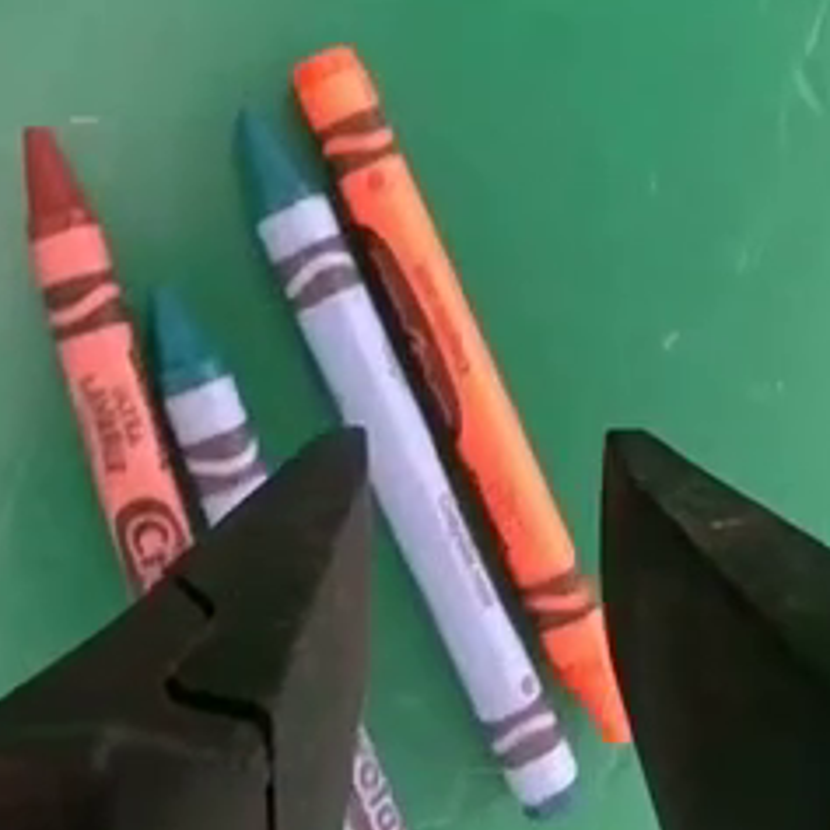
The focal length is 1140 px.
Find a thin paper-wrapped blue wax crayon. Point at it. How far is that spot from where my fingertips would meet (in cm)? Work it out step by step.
Where the fingertips would meet: at (506, 492), depth ≈ 10.9 cm
Thin paper-wrapped blue wax crayon: at (400, 492), depth ≈ 13.4 cm
Forward = object depth - fingertip depth = 13.4 - 10.9 = 2.5 cm
Right of the fingertips ≈ -1.0 cm
Down from the fingertips ≈ 0.4 cm
Total distance = √(forward² + right² + down²) = √(2.5² + (-1.0)² + 0.4²) = 2.7 cm
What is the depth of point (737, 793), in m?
0.076
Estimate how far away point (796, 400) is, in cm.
15.5
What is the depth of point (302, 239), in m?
0.133
